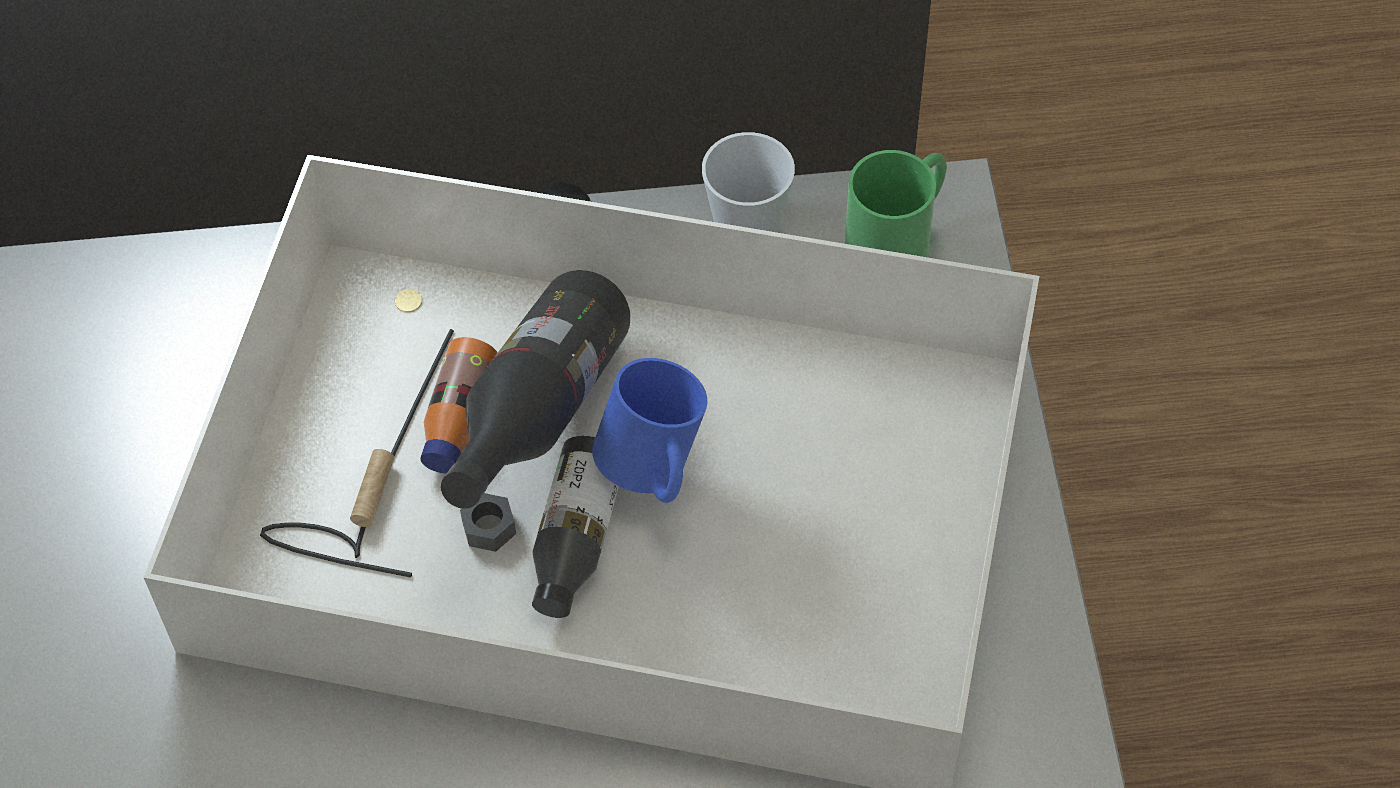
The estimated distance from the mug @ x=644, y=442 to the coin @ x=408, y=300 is 0.3 m.
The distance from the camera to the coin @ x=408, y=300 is 2.0 m.
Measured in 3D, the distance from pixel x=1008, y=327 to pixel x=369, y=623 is 0.6 m.
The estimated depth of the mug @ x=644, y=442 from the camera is 1.8 m.
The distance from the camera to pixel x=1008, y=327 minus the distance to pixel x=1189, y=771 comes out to -0.5 m.
